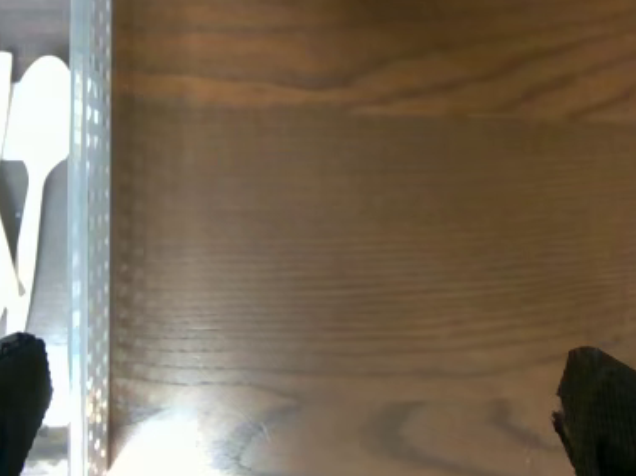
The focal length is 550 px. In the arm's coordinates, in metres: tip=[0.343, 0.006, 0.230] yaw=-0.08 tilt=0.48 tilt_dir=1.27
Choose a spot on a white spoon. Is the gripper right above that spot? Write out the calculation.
White spoon: pixel (37, 135)
Going straight down, the gripper lands at: (258, 256)
Offset right in the image ≈ -0.128 m
Offset up in the image ≈ 0.072 m
Image right, in the arm's axes = (cos(yaw), sin(yaw)) = (cos(-0.08), sin(-0.08)) = (0.997, -0.080)
Image up, in the arm's axes = (-sin(yaw), cos(yaw)) = (0.080, 0.997)
Move = offset right * image right + offset up * image up = -0.128 * (0.997, -0.080) + 0.072 * (0.080, 0.997) = (-0.122, 0.082) m
Goal = tip + move = (0.343, 0.006) + (-0.122, 0.082) = (0.221, 0.088) m
Distance to move = sqrt((-0.122)^2 + 0.082^2) = 0.147 m
Lined up (within 0.02 m)? 0.147 >= 0.02, so no
